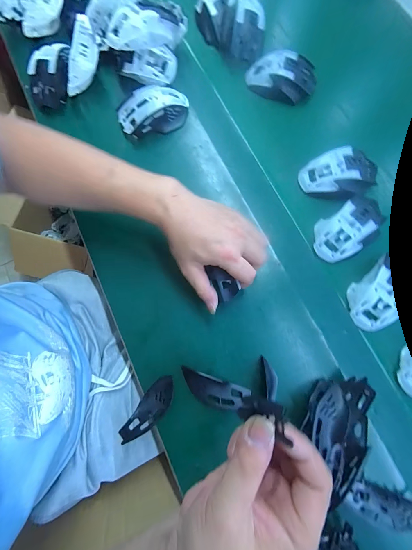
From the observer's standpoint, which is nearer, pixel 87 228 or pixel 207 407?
pixel 207 407

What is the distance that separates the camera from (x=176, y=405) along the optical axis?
318mm

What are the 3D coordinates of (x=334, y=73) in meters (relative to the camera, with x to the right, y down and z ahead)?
(0.442, -0.690, 0.839)

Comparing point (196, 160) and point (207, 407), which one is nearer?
point (207, 407)

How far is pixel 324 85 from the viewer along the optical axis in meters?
0.893

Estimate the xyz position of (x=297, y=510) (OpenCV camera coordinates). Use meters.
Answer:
(0.059, 0.151, 0.157)

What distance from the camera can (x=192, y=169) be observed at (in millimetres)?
390

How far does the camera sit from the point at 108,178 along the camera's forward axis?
0.893 feet

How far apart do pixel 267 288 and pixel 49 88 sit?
18.76 inches

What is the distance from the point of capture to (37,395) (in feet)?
0.979

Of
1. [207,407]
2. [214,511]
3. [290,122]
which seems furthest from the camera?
[290,122]

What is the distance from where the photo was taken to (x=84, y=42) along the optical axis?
380mm

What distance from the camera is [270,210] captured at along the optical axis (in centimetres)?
37.2

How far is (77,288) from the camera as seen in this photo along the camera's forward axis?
426 mm

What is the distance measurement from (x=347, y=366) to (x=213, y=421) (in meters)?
0.187

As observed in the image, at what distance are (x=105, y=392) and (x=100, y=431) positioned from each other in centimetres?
5.3

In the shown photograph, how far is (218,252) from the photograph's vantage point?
0.891ft

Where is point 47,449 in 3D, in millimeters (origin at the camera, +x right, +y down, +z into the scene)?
(-189, 208, 291)

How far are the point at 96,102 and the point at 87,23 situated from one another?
0.327 feet

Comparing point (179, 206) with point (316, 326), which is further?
point (316, 326)

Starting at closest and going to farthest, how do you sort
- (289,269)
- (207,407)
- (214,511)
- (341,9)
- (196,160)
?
(214,511), (207,407), (289,269), (196,160), (341,9)

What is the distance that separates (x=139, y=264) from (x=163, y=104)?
251 millimetres

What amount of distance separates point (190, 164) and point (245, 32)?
0.251 metres
